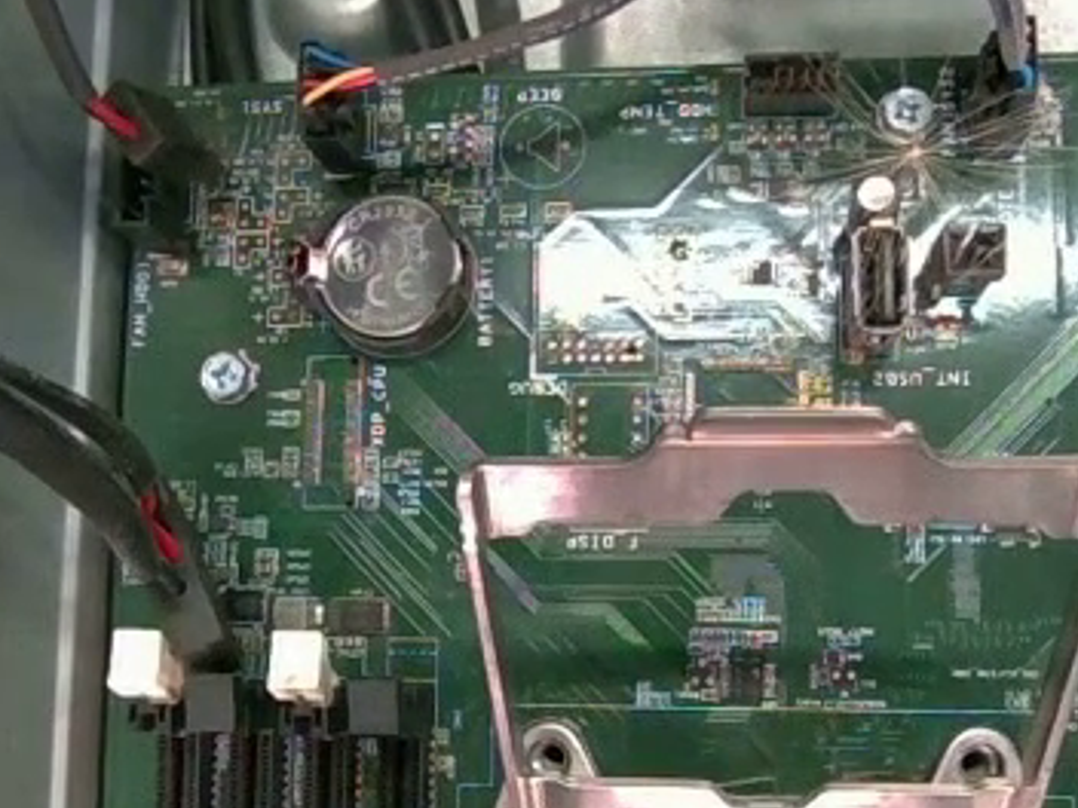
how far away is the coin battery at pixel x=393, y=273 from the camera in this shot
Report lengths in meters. about 0.165 m
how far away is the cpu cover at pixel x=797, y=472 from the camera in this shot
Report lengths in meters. about 0.113 m
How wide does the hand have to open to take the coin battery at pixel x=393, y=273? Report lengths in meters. about 0.021 m
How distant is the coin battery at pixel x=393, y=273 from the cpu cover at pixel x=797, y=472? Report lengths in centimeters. about 7.5 cm
